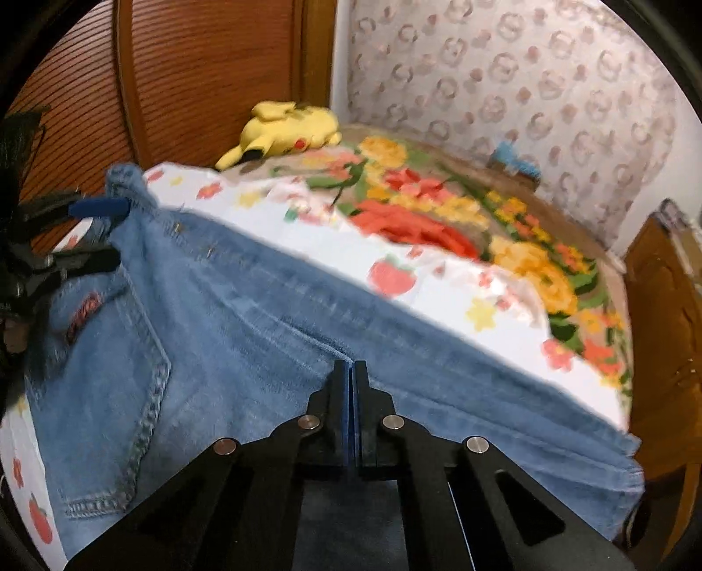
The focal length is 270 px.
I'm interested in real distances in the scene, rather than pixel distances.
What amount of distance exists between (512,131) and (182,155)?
5.789 feet

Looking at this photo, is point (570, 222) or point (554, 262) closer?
point (554, 262)

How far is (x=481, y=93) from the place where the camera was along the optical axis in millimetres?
1179

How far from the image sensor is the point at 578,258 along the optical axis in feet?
2.54

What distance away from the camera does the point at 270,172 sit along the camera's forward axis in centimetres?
81.4

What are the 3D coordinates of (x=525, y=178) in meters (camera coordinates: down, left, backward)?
(-0.723, -1.035, -1.229)

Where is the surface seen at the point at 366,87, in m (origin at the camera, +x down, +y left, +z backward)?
(-1.592, -0.135, -1.569)

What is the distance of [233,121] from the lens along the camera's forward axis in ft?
2.60

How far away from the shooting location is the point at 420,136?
164.4 centimetres

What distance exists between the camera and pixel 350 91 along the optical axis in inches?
65.18

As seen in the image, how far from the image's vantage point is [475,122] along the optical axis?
1338 millimetres

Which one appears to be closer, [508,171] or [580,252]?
[580,252]

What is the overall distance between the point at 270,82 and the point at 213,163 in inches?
16.10

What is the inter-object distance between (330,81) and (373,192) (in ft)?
4.50

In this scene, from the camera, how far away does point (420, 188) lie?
88.9 cm

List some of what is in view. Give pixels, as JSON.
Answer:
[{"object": "slatted wooden door", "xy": [198, 75]}, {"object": "jeans", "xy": [246, 316]}]

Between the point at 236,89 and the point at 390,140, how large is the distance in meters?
0.71
